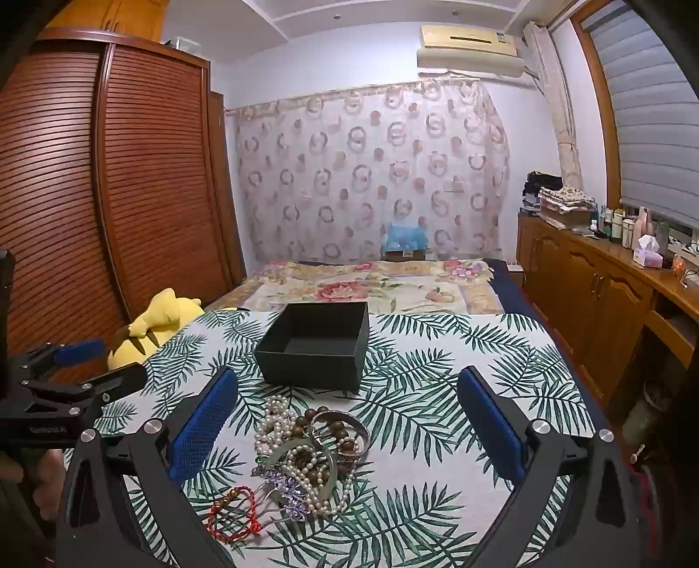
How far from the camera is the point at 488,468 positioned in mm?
189

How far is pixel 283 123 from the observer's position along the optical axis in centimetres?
192.8

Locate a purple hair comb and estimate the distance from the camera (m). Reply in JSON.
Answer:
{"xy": [284, 485], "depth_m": 0.188}

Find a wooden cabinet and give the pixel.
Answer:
(589, 279)

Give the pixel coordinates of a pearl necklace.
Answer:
[275, 424]

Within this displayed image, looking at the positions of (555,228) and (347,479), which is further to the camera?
(555,228)

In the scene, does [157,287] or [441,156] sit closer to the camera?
[157,287]

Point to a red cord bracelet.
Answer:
[231,511]

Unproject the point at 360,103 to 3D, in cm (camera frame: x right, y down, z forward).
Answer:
(9.7, -153.6, 177.4)

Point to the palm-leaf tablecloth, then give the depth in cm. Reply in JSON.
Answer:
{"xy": [437, 414], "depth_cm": 26.3}

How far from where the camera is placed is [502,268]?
4.353ft

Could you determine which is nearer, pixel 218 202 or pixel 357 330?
pixel 357 330

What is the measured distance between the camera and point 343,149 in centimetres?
195.6

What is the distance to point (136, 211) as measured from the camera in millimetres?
807

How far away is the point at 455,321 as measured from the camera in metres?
0.421

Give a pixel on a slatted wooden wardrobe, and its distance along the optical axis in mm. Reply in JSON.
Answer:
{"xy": [130, 174], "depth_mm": 737}

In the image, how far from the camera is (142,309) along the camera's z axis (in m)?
0.862

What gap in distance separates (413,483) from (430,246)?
2103mm

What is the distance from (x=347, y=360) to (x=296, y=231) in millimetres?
2156

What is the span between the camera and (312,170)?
81.21 inches

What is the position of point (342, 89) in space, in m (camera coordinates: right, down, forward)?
(-0.044, -1.692, 1.750)

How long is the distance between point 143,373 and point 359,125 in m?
2.229

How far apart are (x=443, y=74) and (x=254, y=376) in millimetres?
2381
